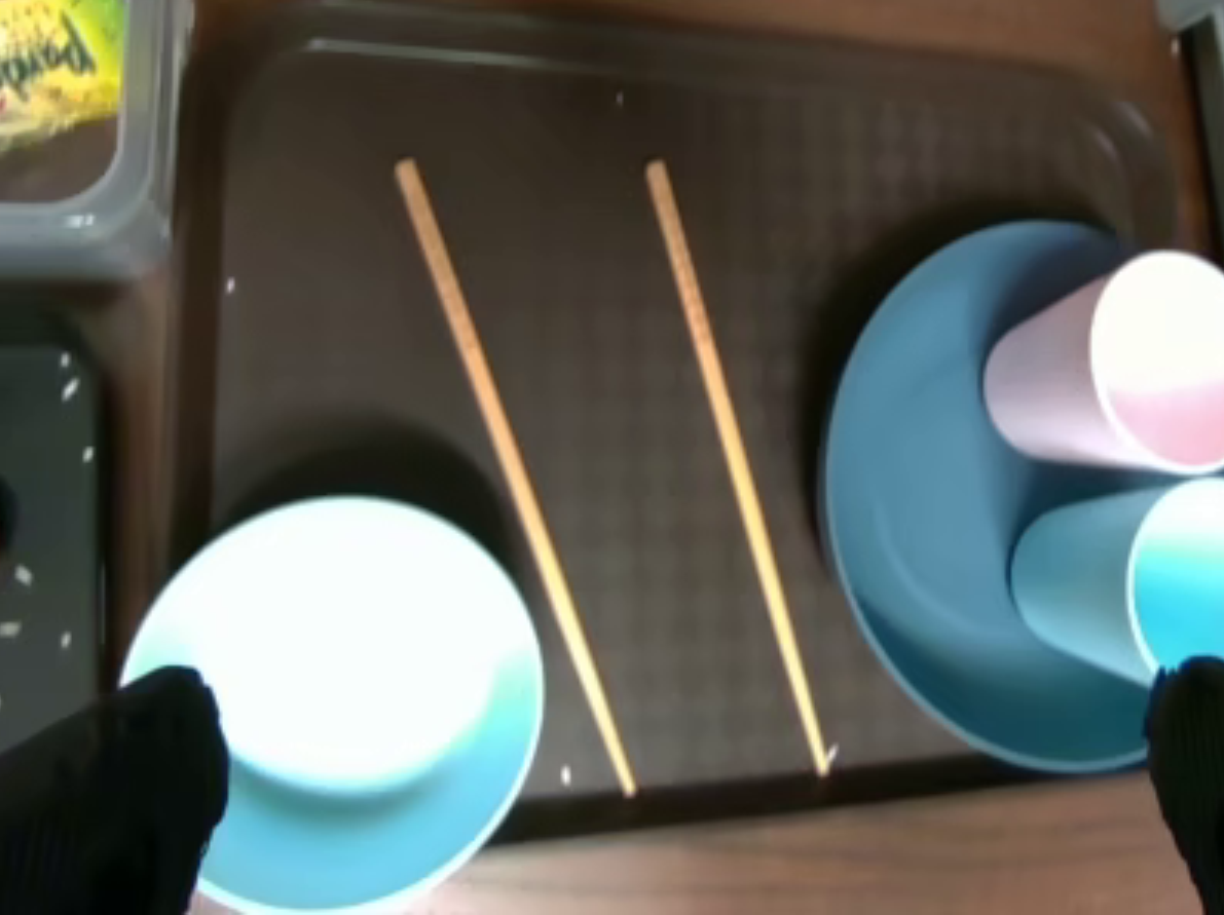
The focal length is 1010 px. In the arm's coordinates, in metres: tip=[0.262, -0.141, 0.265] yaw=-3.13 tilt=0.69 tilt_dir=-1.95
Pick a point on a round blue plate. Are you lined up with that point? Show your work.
Round blue plate: pixel (935, 494)
Going straight down, the gripper lands at: (451, 589)
Offset right in the image ≈ 0.190 m
Offset up in the image ≈ 0.035 m
Image right, in the arm's axes = (cos(yaw), sin(yaw)) = (cos(-3.13), sin(-3.13)) = (-1.000, -0.012)
Image up, in the arm's axes = (-sin(yaw), cos(yaw)) = (0.012, -1.000)
Move = offset right · image right + offset up · image up = 0.190 · (-1.000, -0.012) + 0.035 · (0.012, -1.000) = (-0.190, -0.037) m
New position = tip + move = (0.262, -0.141) + (-0.190, -0.037) = (0.072, -0.178) m
Length of the move = √((-0.190)² + (-0.037)²) = 0.194 m
Lined up (within 0.02 m)? 0.194 ≥ 0.02, so no
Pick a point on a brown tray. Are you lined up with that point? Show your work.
Brown tray: pixel (846, 155)
Going straight down, the gripper lands at: (451, 589)
Offset right in the image ≈ 0.154 m
Offset up in the image ≈ 0.173 m
Image right, in the arm's axes = (cos(yaw), sin(yaw)) = (cos(-3.13), sin(-3.13)) = (-1.000, -0.012)
Image up, in the arm's axes = (-sin(yaw), cos(yaw)) = (0.012, -1.000)
Move = offset right · image right + offset up · image up = 0.154 · (-1.000, -0.012) + 0.173 · (0.012, -1.000) = (-0.152, -0.175) m
New position = tip + move = (0.262, -0.141) + (-0.152, -0.175) = (0.110, -0.316) m
Length of the move = √((-0.152)² + (-0.175)²) = 0.232 m
Lined up (within 0.02 m)? 0.232 ≥ 0.02, so no
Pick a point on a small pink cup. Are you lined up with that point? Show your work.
Small pink cup: pixel (1126, 374)
Going straight down, the gripper lands at: (451, 589)
Offset right in the image ≈ 0.234 m
Offset up in the image ≈ 0.077 m
Image right, in the arm's axes = (cos(yaw), sin(yaw)) = (cos(-3.13), sin(-3.13)) = (-1.000, -0.012)
Image up, in the arm's axes = (-sin(yaw), cos(yaw)) = (0.012, -1.000)
Move = offset right · image right + offset up · image up = 0.234 · (-1.000, -0.012) + 0.077 · (0.012, -1.000) = (-0.233, -0.080) m
New position = tip + move = (0.262, -0.141) + (-0.233, -0.080) = (0.029, -0.221) m
Length of the move = √((-0.233)² + (-0.080)²) = 0.246 m
Lined up (within 0.02 m)? 0.246 ≥ 0.02, so no
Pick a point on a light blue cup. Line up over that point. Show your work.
Light blue cup: pixel (1160, 574)
Going straight down, the gripper lands at: (451, 589)
Offset right in the image ≈ 0.257 m
Offset up in the image ≈ 0.005 m
Image right, in the arm's axes = (cos(yaw), sin(yaw)) = (cos(-3.13), sin(-3.13)) = (-1.000, -0.012)
Image up, in the arm's axes = (-sin(yaw), cos(yaw)) = (0.012, -1.000)
Move = offset right · image right + offset up · image up = 0.257 · (-1.000, -0.012) + 0.005 · (0.012, -1.000) = (-0.257, -0.008) m
New position = tip + move = (0.262, -0.141) + (-0.257, -0.008) = (0.005, -0.149) m
Length of the move = √((-0.257)² + (-0.008)²) = 0.257 m
Lined up before moving (within 0.02 m)? 0.257 ≥ 0.02, so no
